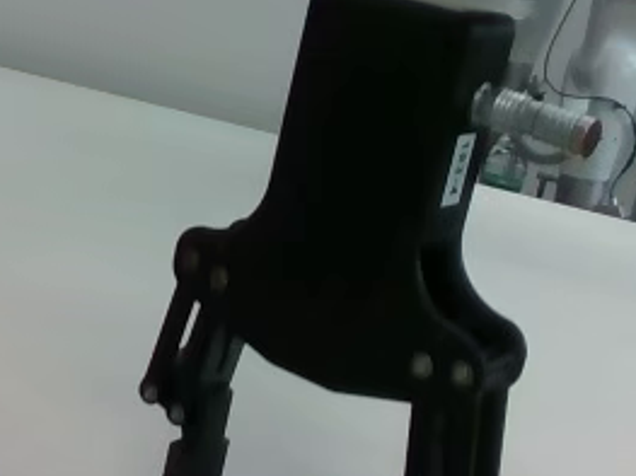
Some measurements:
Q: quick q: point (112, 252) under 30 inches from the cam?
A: Yes
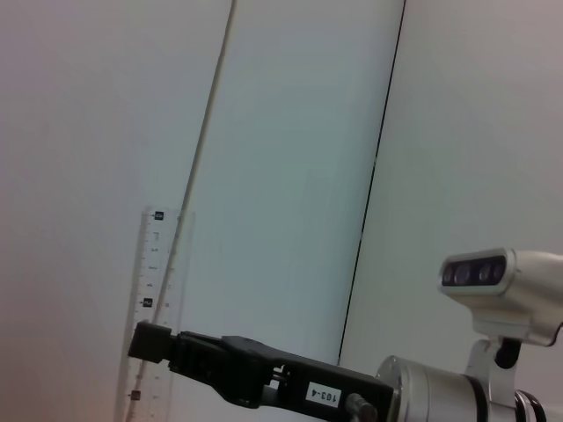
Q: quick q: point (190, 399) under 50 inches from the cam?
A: Yes
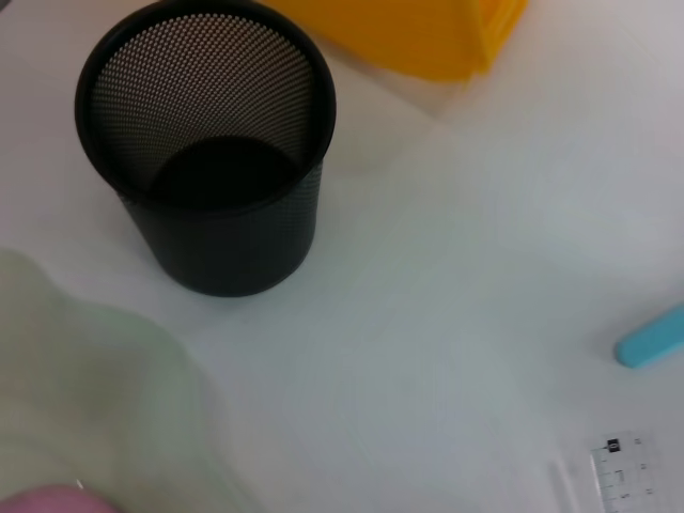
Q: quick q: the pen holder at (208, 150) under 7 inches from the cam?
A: No
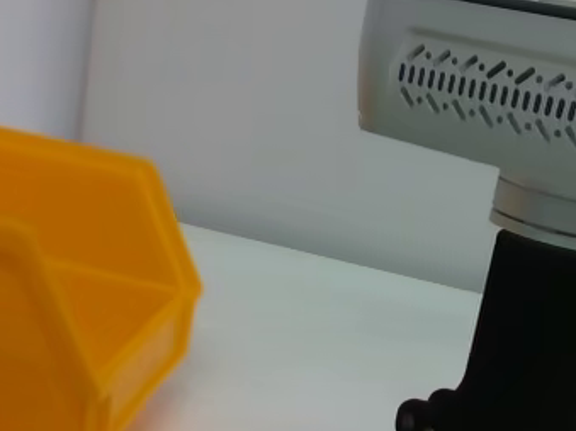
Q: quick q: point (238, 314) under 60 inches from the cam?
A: Yes
